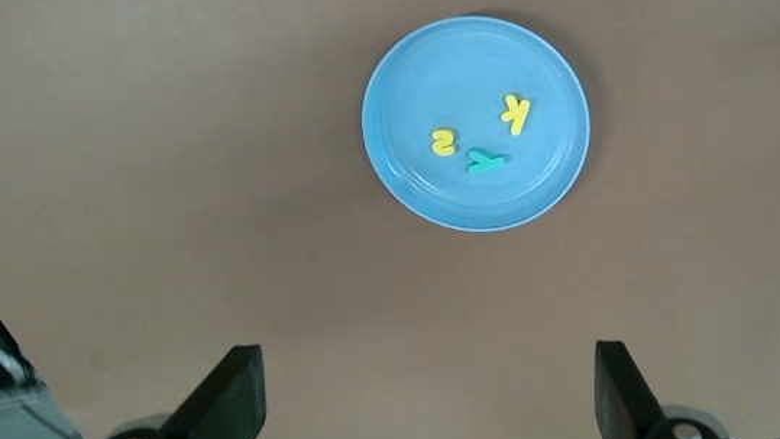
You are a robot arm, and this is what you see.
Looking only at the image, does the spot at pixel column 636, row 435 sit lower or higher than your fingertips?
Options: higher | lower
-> lower
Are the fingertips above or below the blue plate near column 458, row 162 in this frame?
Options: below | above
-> below
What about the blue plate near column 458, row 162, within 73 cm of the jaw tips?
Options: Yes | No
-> Yes
